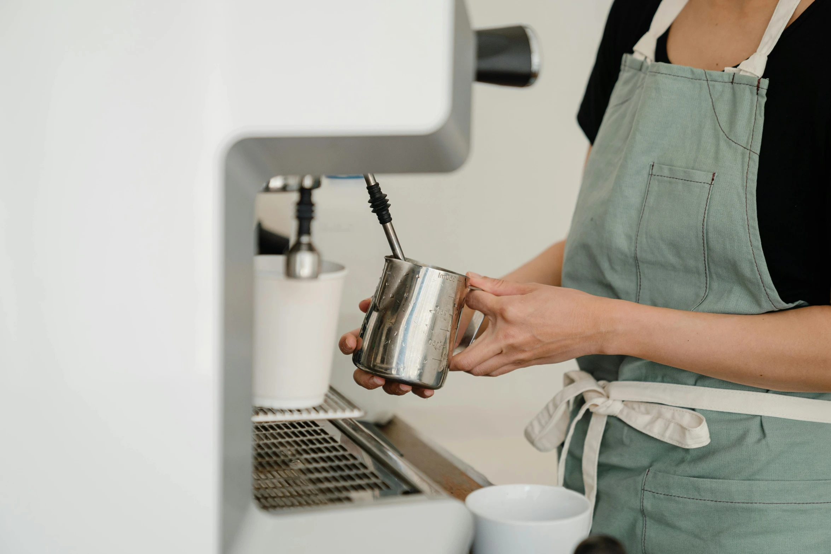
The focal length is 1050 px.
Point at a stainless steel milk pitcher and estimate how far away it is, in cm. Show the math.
Pixel: (414, 324)
Edges: (392, 380), (435, 267)
Span in pixels = √((435 − 392)² + (380 − 267)²) = 121 px
True span ≈ 9.9 cm
Depth = focal length × true span / span in pixels = 1050 × 9.9 / 121 = 85.9 cm
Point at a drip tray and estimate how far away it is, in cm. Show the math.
Pixel: (327, 466)
Edges: (254, 459), (442, 494)
Span in pixels = √((442 − 254)² + (494 − 459)²) = 191 px
True span ≈ 16.2 cm
Depth = focal length × true span / span in pixels = 1050 × 16.2 / 191 = 89.1 cm
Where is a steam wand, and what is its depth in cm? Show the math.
Pixel: (383, 213)
Edges: (367, 173), (400, 259)
Span in pixels = √((400 − 367)² + (259 − 173)²) = 92 px
True span ≈ 7.6 cm
Depth = focal length × true span / span in pixels = 1050 × 7.6 / 92 = 86.7 cm
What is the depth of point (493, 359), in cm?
101.6
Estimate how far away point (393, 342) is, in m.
0.859
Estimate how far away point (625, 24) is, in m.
1.258
